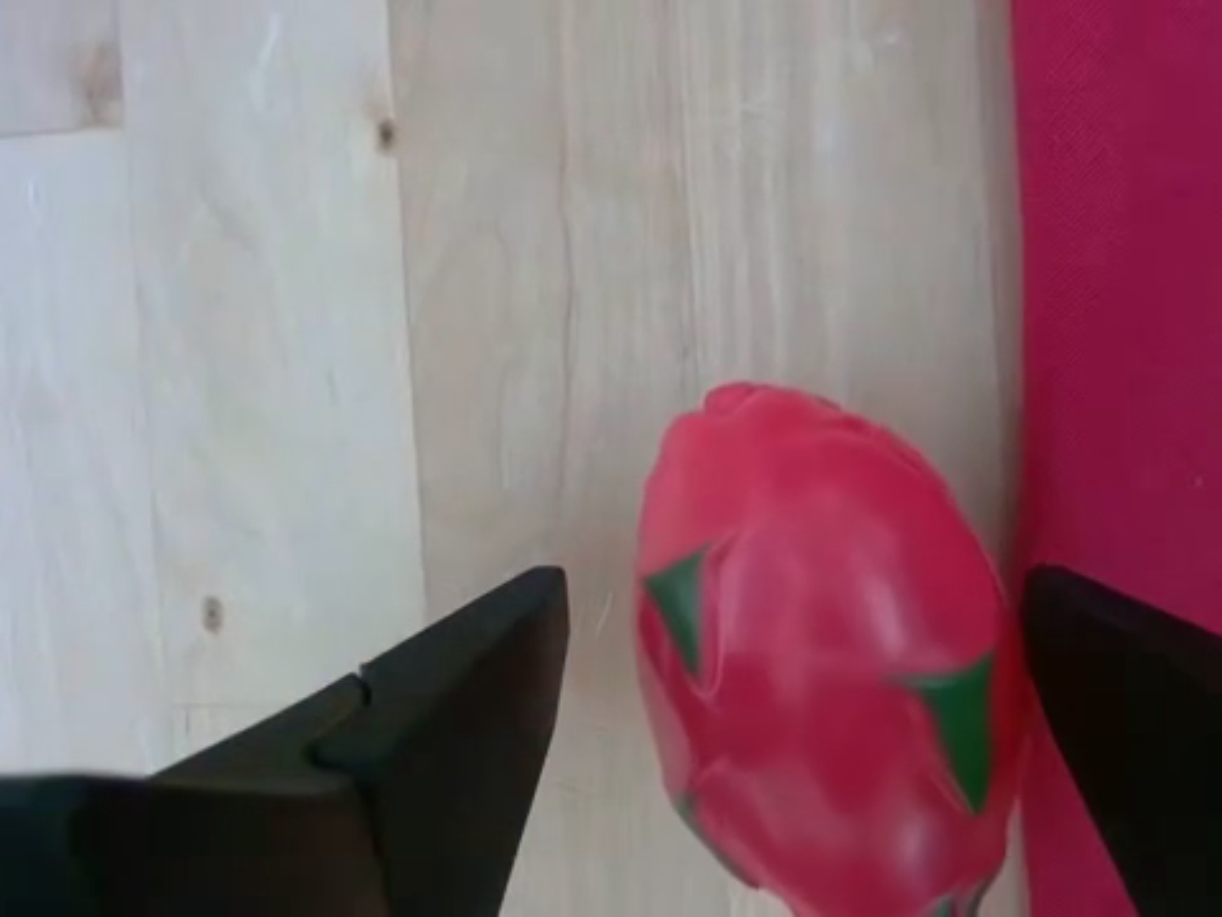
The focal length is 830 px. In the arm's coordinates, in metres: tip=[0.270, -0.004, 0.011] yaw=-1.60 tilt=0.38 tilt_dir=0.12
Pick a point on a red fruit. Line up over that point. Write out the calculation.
Red fruit: at (823, 607)
Spot straight below the gripper: (800, 610)
Gap right in the picture: about 0.002 m
Gap up in the picture: about 0.003 m
Picture right, in the arm's axes = (cos(yaw), sin(yaw)) = (cos(-1.60), sin(-1.60)) = (-0.029, -1.000)
Picture up, in the arm's axes = (-sin(yaw), cos(yaw)) = (1.000, -0.029)
Move = gap right * picture right + gap up * picture up = 0.002 * (-0.029, -1.000) + 0.003 * (1.000, -0.029) = (0.003, -0.002) m
Target = tip + move = (0.270, -0.004) + (0.003, -0.002) = (0.273, -0.006) m
Length of the move = sqrt(0.003^2 + (-0.002)^2) = 0.004 m
Lined up already (within 0.02 m)? 0.004 < 0.02, so yes
